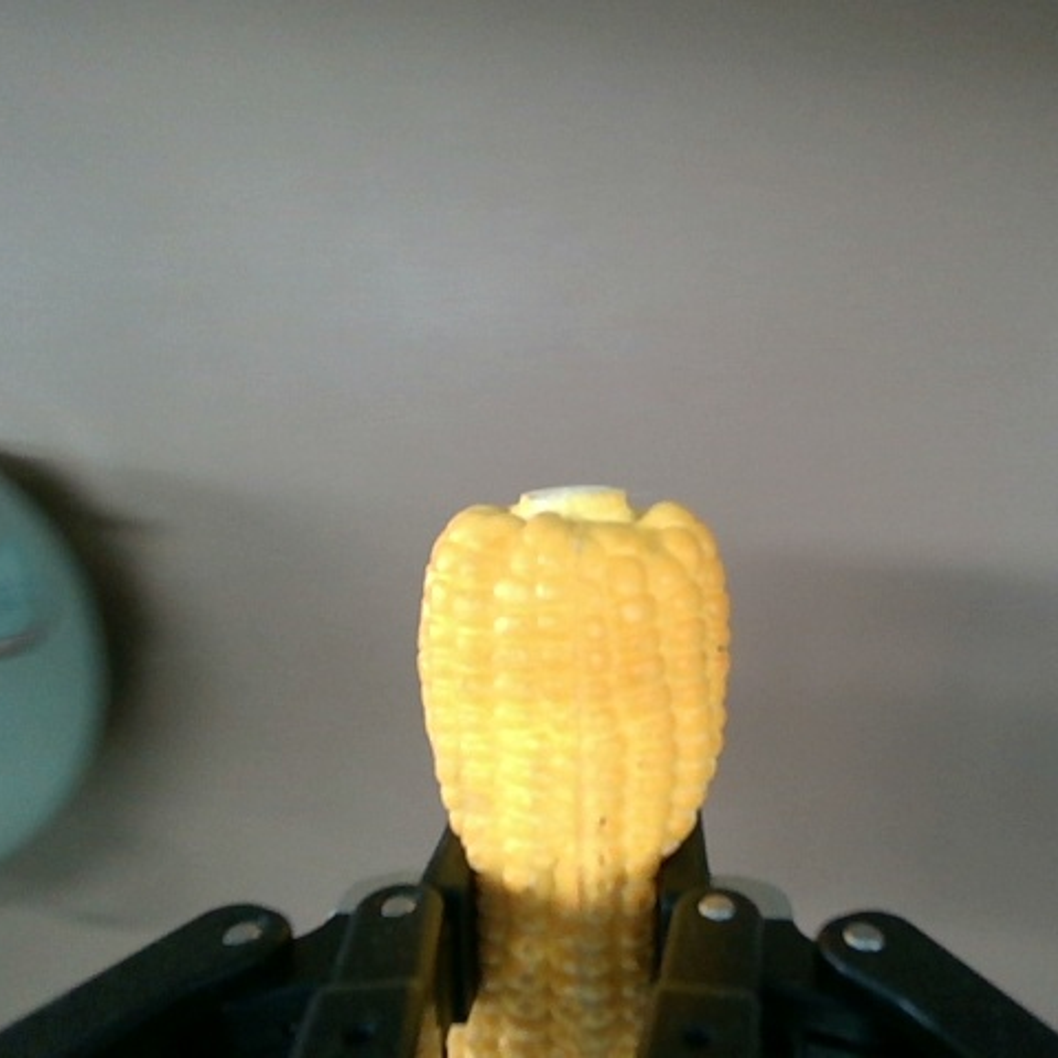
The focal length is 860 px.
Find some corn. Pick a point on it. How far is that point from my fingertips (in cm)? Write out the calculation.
Where the fingertips would meet: at (584, 842), depth ≈ 16.4 cm
Corn: at (574, 618), depth ≈ 12.0 cm
Ahead = object depth - fingertip depth = 12.0 - 16.4 = -4.4 cm
Right of the fingertips ≈ 0.2 cm
Down from the fingertips ≈ -4.8 cm
Straight-line distance = √(ahead² + right² + down²) = √((-4.4)² + 0.2² + (-4.8)²) = 6.5 cm
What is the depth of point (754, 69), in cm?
38.2
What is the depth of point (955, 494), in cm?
39.8
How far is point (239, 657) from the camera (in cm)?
45.6
